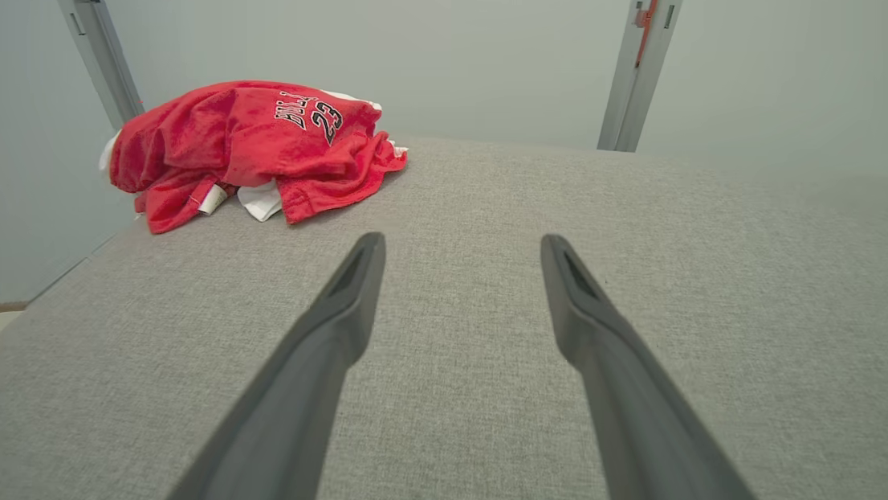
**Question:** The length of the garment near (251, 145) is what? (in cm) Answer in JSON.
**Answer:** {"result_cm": 26.0}

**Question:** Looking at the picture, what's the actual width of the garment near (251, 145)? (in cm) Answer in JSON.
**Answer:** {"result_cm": 12.0}

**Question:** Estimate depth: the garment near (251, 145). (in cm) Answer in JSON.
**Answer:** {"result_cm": 30.6}

